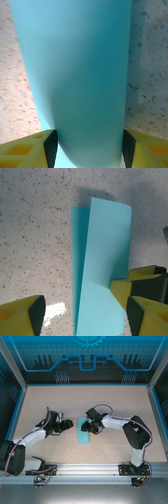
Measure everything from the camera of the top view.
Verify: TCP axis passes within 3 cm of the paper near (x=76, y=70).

No

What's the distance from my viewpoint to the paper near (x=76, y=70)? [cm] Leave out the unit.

8.0

